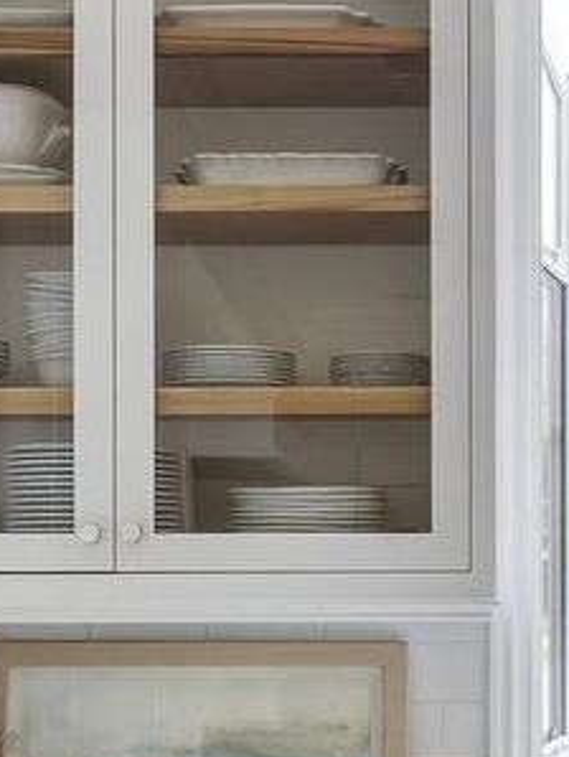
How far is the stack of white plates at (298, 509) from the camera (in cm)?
182.7
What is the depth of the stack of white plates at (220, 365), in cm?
183.2
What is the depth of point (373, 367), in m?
1.825
